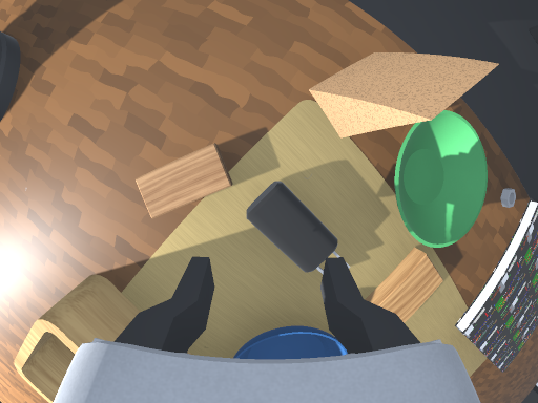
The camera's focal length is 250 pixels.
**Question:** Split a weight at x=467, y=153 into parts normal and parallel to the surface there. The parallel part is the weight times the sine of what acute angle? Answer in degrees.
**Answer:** 50°

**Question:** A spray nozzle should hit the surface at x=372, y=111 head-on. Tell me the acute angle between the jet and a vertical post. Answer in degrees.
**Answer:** 90°

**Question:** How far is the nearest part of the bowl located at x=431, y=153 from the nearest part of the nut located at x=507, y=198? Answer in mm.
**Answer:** 69 mm

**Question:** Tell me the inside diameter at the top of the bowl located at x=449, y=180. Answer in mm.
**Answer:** 78 mm

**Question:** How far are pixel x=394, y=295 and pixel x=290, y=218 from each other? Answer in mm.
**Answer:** 92 mm

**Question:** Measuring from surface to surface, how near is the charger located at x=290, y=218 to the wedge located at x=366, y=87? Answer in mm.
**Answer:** 43 mm

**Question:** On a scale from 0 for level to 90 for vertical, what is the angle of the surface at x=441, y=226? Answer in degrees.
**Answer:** 50°

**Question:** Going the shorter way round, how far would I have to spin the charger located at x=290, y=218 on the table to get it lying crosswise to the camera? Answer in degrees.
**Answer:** 45°

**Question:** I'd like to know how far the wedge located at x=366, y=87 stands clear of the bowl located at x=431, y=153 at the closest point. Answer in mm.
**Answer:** 11 mm

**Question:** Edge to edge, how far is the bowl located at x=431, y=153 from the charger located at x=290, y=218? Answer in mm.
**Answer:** 37 mm

